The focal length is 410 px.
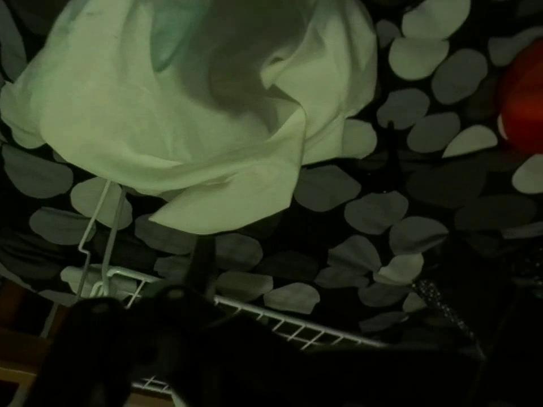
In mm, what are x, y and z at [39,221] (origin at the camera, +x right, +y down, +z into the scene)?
(-347, 27, 601)

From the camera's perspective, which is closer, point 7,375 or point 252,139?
point 252,139

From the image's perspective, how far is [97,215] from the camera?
1.929 feet

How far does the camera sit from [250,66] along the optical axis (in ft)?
0.969

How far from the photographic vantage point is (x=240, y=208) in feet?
1.420

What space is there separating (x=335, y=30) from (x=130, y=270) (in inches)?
19.35

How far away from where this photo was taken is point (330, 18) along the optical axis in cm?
29.4

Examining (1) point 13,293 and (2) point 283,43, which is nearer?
(2) point 283,43

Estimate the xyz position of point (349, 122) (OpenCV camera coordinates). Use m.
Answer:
(0.081, -0.085, 0.442)

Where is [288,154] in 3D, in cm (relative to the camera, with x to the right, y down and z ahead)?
(1.5, -4.5, 38.4)

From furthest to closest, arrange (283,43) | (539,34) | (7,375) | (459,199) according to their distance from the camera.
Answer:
(7,375) > (459,199) > (539,34) > (283,43)

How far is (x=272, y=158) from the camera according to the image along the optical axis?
1.269 feet

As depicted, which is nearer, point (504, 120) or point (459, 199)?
point (504, 120)

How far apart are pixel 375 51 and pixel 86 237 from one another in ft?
1.631

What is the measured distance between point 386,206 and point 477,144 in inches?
5.06

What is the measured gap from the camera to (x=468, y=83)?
1.364ft

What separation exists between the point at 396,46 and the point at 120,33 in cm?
23.7

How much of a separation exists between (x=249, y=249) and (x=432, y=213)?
0.822 ft

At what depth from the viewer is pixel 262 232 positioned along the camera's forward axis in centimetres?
57.1

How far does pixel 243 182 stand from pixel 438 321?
554 millimetres

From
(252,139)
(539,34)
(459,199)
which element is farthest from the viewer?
(459,199)

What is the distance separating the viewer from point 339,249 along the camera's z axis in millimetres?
594

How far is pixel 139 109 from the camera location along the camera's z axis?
13.73 inches
